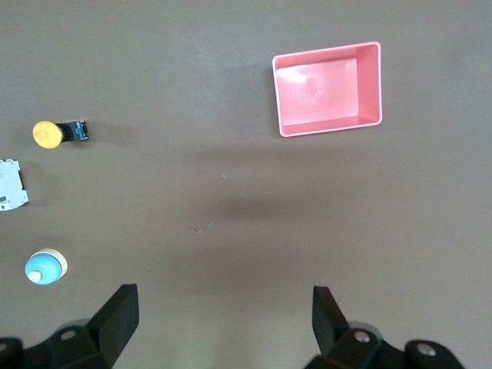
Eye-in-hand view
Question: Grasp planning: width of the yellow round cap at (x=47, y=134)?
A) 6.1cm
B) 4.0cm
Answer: B) 4.0cm

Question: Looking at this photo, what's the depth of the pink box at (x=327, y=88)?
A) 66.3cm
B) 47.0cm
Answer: B) 47.0cm

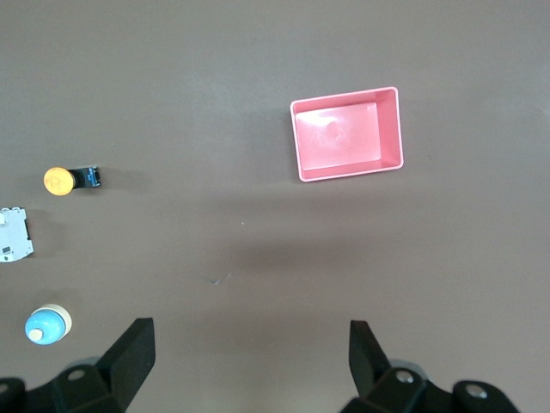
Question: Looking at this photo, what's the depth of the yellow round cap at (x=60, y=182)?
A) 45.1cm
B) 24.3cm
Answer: A) 45.1cm

